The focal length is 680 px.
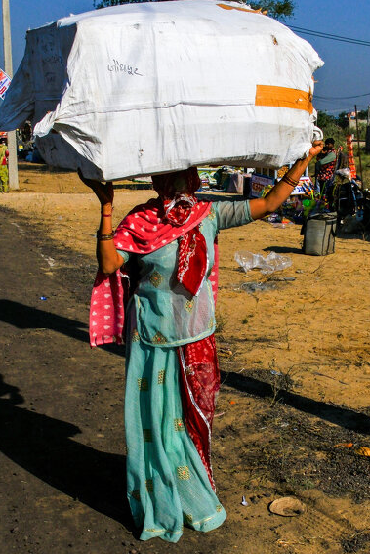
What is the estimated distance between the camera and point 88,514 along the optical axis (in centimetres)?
359

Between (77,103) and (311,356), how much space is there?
13.5 feet

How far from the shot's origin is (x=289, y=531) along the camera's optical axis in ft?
11.4

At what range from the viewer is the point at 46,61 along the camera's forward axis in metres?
2.79

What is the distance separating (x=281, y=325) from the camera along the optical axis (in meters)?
7.04

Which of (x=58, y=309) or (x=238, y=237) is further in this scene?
(x=238, y=237)

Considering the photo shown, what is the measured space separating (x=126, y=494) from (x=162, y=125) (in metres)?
2.10

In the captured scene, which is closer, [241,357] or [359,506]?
[359,506]

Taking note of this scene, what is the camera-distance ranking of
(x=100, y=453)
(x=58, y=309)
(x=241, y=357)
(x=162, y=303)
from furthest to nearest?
(x=58, y=309), (x=241, y=357), (x=100, y=453), (x=162, y=303)

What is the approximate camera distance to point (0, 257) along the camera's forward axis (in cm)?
1051

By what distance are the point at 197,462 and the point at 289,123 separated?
65.0 inches

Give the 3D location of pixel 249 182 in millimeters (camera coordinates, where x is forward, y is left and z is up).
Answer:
(17516, -1677, 2467)

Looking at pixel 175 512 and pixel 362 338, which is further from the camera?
pixel 362 338

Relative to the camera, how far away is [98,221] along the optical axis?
14232 mm

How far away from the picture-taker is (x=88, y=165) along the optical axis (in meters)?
2.73

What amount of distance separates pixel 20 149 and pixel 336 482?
41.4 metres

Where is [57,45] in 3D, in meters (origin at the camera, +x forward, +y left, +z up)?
(2.70, 0.52, 0.95)

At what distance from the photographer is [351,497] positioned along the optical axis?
12.4 feet

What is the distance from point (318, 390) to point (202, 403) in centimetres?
224

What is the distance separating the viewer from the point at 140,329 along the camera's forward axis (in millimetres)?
3260

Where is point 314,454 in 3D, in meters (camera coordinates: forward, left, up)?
(4.23, -0.79, -1.08)

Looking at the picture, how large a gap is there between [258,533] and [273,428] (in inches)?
47.9

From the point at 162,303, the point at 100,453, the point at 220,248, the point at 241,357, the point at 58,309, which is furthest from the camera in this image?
the point at 220,248
